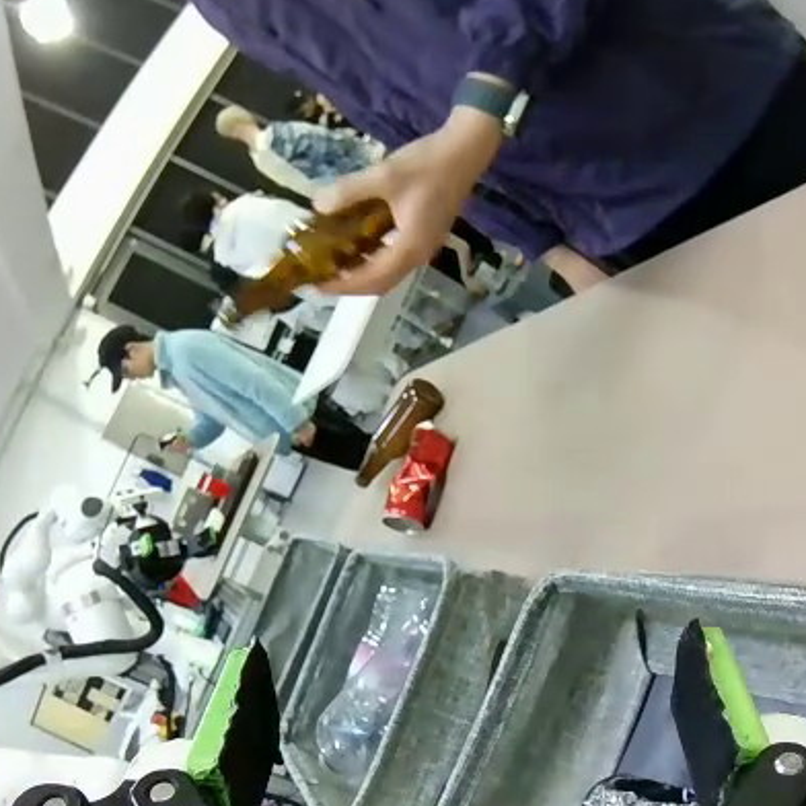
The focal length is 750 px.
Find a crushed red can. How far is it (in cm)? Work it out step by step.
Location: (420, 480)
Edge pixels: (401, 532), (435, 430)
Apparent size = sqrt((435 - 401)^2 + (532 - 430)^2) = 108 px
Physical size: about 12.2 cm
Distance = focal length * physical size / apparent size = 750 * 12.2 / 108 = 84.7 cm
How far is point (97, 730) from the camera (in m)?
2.991
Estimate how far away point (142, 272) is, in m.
6.070
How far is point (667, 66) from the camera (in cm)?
50.3
